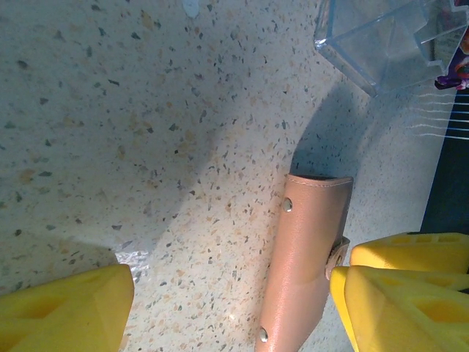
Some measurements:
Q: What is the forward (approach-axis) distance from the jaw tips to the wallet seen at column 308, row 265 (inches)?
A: 1.9 inches
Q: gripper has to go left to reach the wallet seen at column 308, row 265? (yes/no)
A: No
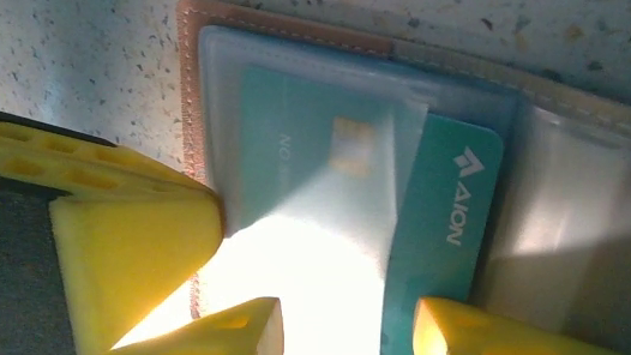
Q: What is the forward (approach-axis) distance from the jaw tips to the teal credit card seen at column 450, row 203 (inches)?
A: 0.2 inches
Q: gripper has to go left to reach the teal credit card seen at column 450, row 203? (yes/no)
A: No
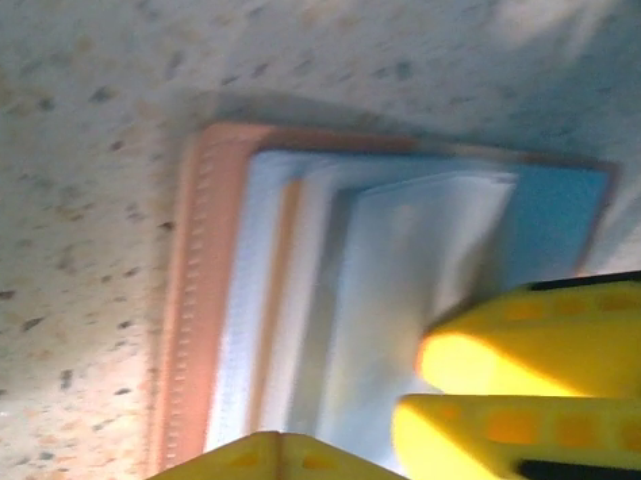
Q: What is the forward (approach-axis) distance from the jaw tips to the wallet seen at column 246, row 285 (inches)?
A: 1.2 inches
